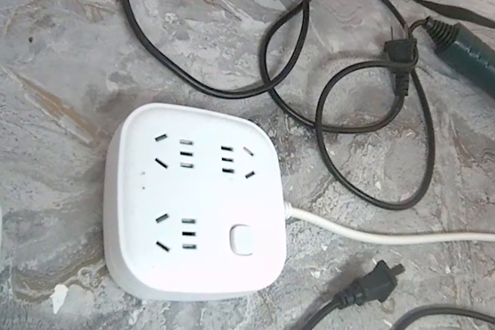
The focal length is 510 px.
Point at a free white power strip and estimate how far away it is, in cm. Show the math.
Position in the image: (198, 265)
Endpoints: (194, 108), (194, 300)
Apparent size = 300 − 108 = 192 px
True size ≈ 9.8 cm
Distance from the camera = focal length × true size ÷ apparent size = 510 × 9.8 ÷ 192 = 26.0 cm
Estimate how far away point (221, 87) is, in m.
0.339
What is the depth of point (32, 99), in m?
0.270
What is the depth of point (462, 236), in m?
0.414
